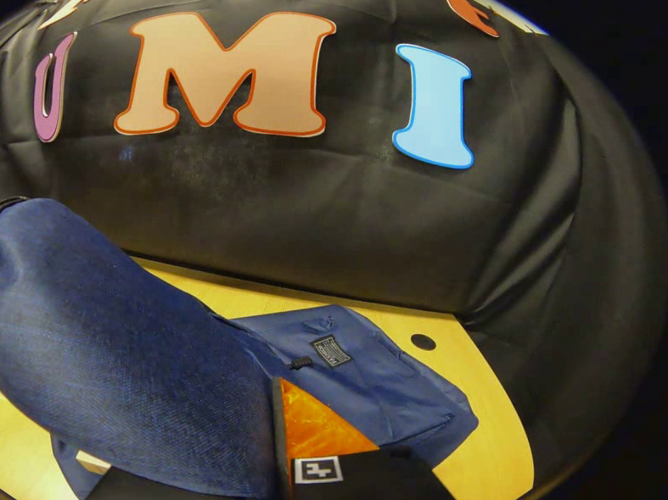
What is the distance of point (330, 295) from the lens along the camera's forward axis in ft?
1.955

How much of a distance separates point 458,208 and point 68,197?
87.2 centimetres

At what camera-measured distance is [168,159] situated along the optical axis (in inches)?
16.30

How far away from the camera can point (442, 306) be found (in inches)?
25.18

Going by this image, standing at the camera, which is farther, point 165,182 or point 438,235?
point 438,235

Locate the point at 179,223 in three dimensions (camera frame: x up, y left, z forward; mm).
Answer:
(65, 299, 474)

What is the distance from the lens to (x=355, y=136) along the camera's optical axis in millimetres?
454

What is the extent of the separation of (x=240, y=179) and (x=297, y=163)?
0.349 ft

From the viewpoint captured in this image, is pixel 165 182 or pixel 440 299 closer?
pixel 165 182

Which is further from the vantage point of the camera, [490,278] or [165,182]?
[490,278]

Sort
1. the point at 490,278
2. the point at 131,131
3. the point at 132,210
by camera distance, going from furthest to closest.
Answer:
the point at 490,278 → the point at 132,210 → the point at 131,131

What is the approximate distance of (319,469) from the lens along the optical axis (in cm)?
5.9

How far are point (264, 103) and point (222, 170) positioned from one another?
0.521 feet

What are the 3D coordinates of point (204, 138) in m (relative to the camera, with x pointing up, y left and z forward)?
(0.232, 0.214, 0.410)

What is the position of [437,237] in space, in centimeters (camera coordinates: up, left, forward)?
(3.2, -22.4, 55.8)

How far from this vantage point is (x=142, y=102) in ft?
1.132

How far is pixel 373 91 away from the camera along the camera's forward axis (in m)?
0.422

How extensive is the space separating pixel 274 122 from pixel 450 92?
0.367 m

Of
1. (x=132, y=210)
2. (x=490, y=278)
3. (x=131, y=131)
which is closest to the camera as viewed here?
(x=131, y=131)

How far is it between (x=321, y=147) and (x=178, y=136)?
0.850 feet

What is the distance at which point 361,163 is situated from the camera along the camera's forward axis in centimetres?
47.6

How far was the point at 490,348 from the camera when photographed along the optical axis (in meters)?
0.649

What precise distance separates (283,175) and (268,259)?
191 millimetres
